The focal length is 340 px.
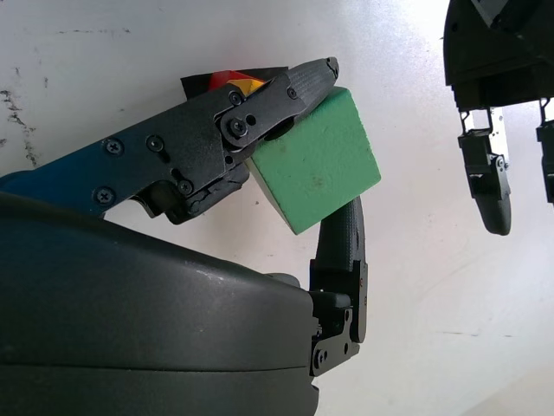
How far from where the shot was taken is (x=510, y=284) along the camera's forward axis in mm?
477

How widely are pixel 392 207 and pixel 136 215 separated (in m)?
0.25

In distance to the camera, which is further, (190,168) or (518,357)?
(518,357)

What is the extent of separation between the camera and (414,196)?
0.37 meters

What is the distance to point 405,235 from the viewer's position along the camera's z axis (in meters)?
0.38

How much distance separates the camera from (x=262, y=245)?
12.67 inches

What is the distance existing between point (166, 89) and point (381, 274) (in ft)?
0.94

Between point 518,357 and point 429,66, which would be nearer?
point 429,66

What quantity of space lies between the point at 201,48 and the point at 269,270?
0.664 ft

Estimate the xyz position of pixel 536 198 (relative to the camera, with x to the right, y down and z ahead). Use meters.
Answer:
(0.340, -0.014, 0.455)

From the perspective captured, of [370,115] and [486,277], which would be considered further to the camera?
[486,277]

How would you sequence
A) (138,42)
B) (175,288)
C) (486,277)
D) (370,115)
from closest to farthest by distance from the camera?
(175,288) → (138,42) → (370,115) → (486,277)

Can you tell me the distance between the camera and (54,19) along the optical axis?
0.21 meters

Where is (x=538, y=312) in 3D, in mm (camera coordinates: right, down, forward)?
(399, 162, 528)

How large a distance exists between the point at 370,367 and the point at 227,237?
274 millimetres

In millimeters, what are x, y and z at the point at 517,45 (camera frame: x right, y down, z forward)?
(116, -81, 167)

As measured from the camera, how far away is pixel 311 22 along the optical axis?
0.27 m

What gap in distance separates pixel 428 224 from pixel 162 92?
309 millimetres

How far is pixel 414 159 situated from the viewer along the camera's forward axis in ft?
1.17

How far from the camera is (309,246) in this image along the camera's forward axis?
34.3cm

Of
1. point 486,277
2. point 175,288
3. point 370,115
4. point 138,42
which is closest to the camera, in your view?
point 175,288

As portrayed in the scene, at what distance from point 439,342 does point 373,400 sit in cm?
12.0

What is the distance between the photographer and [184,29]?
0.777 ft
